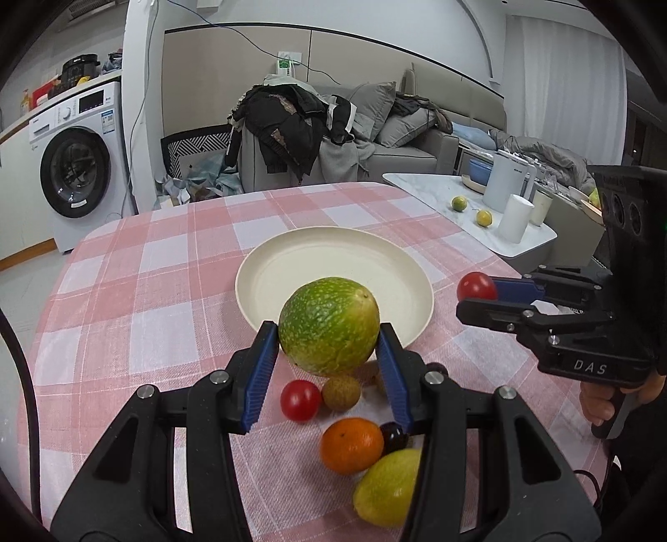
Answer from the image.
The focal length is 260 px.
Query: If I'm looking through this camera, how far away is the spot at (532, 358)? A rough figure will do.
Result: Around 9 in.
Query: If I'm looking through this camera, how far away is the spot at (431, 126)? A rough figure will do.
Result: Around 69 in.
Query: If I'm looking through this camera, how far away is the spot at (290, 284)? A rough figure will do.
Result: Around 12 in.
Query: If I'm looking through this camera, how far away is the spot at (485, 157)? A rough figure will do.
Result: Around 50 in.
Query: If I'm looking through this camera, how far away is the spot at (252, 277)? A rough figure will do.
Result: Around 12 in.
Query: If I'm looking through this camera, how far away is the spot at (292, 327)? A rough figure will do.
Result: Around 4 in.
